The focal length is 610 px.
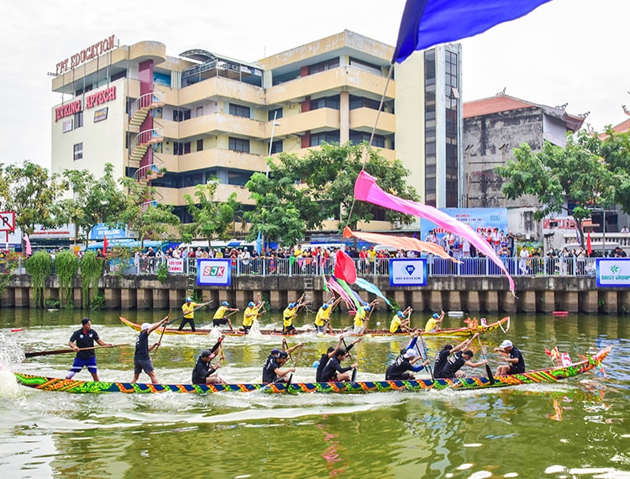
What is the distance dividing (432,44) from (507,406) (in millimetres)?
8262

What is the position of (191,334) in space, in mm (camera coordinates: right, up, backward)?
(-4912, -3780, -24078)

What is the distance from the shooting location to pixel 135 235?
4603 cm

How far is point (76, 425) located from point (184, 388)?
256 centimetres

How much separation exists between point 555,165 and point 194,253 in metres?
20.8

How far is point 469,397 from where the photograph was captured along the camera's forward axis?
14320 mm

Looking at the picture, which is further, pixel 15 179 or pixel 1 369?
pixel 15 179

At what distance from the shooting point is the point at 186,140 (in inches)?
2085

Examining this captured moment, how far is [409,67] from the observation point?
4516 cm

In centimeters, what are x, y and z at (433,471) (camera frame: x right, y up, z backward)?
(192, -377, -988)

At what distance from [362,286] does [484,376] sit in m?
8.34

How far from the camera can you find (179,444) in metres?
11.1

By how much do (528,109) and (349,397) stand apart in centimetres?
3643

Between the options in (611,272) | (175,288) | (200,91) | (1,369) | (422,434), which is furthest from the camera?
(200,91)

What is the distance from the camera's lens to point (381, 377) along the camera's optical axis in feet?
53.7

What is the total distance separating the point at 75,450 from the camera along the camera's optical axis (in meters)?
10.8

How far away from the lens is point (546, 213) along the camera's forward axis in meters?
33.1

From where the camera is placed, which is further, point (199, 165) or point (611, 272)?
point (199, 165)

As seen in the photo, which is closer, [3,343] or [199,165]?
[3,343]

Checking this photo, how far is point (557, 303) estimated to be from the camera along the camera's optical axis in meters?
29.7

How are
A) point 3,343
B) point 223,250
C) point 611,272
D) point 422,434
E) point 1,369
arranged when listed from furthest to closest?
point 223,250, point 611,272, point 3,343, point 1,369, point 422,434

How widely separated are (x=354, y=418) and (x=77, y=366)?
7.10 metres

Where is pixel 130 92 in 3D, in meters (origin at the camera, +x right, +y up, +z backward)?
(-15.22, 12.17, -50.12)
